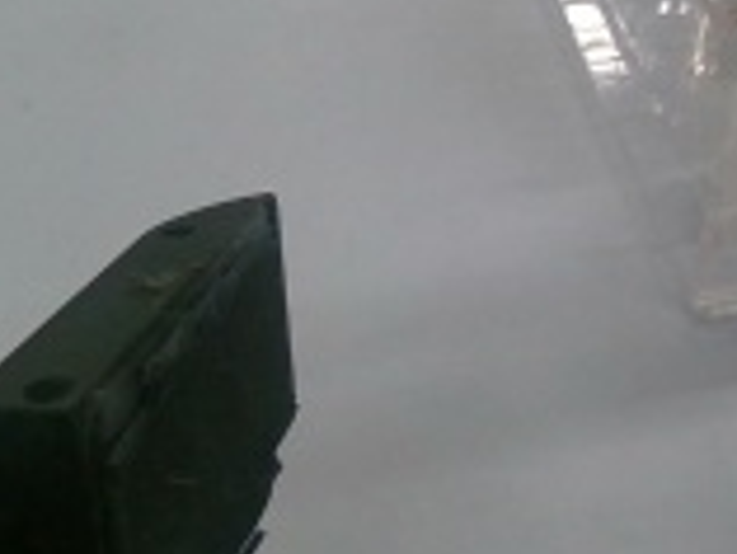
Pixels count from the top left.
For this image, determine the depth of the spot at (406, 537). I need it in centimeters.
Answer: Depth: 19.3 centimeters.
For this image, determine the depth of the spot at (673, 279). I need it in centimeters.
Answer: Depth: 22.6 centimeters.
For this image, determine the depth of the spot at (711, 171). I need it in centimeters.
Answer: Depth: 18.6 centimeters.
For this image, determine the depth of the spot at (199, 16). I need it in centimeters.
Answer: Depth: 30.4 centimeters.
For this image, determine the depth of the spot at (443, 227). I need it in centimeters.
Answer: Depth: 24.3 centimeters.
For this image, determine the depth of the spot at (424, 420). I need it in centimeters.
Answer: Depth: 20.9 centimeters.
